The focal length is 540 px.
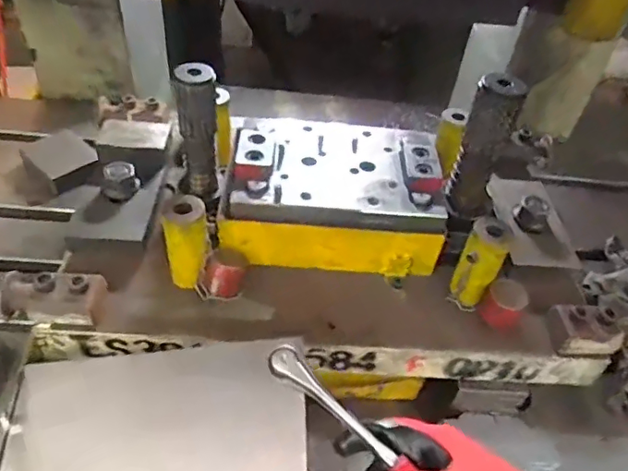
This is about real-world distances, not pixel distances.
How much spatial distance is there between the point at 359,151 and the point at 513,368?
0.288m

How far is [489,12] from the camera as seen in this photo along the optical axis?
436 millimetres

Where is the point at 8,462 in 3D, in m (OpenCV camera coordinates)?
(-0.256, 0.190, 0.461)

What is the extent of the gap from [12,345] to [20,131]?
0.584 meters

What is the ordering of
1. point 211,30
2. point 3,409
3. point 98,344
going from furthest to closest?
point 211,30 > point 98,344 > point 3,409

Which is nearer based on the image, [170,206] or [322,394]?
[322,394]

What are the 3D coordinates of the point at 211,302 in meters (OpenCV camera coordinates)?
(-0.106, 0.069, 0.566)

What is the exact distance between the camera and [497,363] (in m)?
0.562

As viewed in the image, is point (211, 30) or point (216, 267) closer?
point (216, 267)

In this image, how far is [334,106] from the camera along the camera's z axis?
154.3 centimetres

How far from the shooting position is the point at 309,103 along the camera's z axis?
5.112 ft

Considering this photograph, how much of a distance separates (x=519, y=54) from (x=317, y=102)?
0.731 metres

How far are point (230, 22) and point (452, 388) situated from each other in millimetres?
2012

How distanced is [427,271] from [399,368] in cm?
11.3

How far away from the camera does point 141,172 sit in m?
0.671

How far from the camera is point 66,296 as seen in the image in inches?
20.11

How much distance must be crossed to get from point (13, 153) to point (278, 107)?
30.11 inches

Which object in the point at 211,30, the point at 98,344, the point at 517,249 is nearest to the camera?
the point at 98,344

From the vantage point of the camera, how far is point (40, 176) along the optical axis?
0.838m

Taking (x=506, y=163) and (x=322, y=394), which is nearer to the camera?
(x=322, y=394)

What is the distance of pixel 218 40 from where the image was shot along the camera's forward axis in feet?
7.672

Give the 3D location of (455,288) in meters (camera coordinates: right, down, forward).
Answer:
(0.153, 0.057, 0.585)

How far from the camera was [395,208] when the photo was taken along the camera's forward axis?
0.563m
